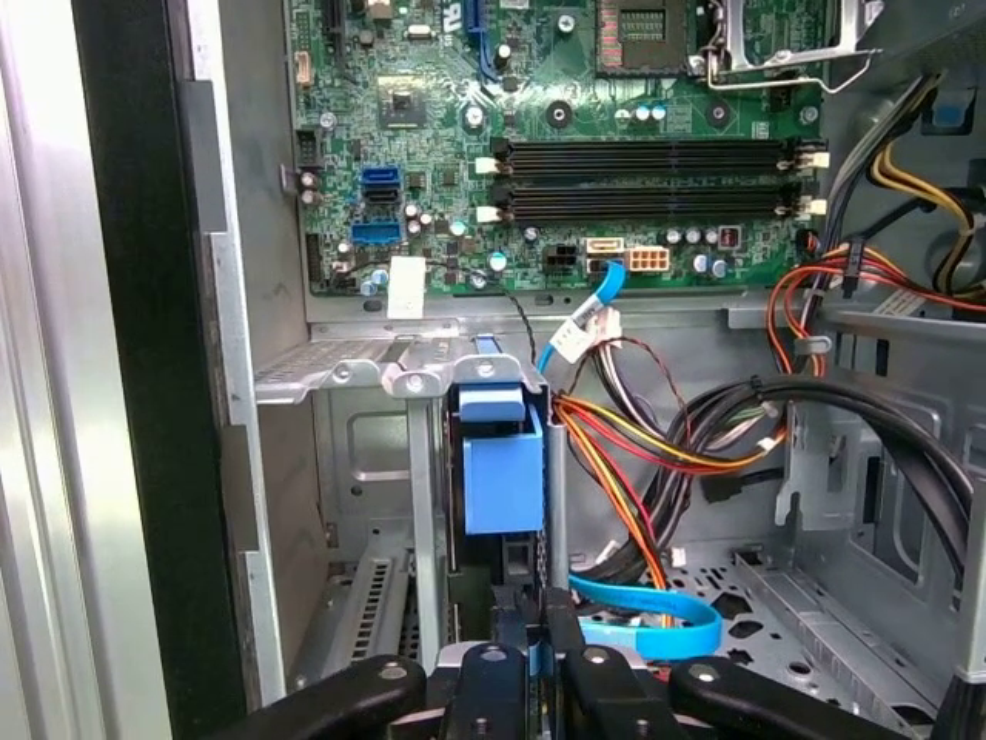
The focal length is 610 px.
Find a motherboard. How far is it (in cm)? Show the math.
Pixel: (521, 145)
Opposite edges: (296, 148), (823, 148)
Size in pixels = 823 - 296 = 527 px
True size ≈ 23.7 cm
Depth = focal length × true size / size in pixels = 610 × 23.7 / 527 = 27.4 cm
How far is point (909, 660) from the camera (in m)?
0.24
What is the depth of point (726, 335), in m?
0.31
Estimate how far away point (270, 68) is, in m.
0.25
